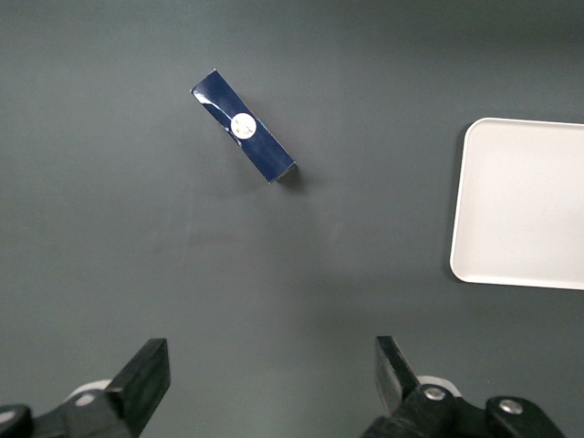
[request] Tell me whether the cookie box at (245, 127) is left or right of the tray at (526, 201) in the image.
A. right
B. left
[reply] B.
[request] On screen, relative to the cookie box at (245, 127), is the tray at (526, 201) up or down?
A. down
B. up
[reply] A.
[request] Is a gripper opening of 0.7 inches wide enough to fit around the cookie box at (245, 127)?
A. Yes
B. No
[reply] B.
